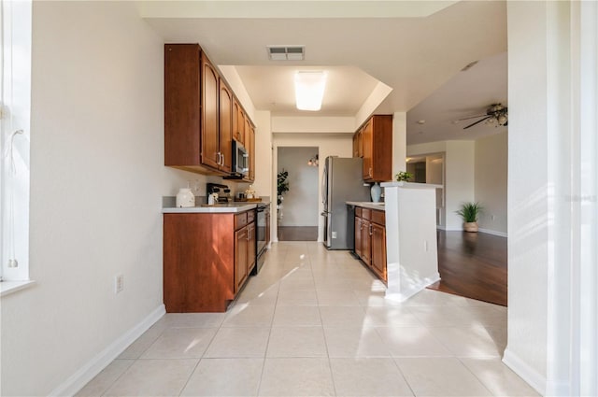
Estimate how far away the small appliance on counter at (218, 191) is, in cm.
395.5
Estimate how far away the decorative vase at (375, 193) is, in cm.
470.3
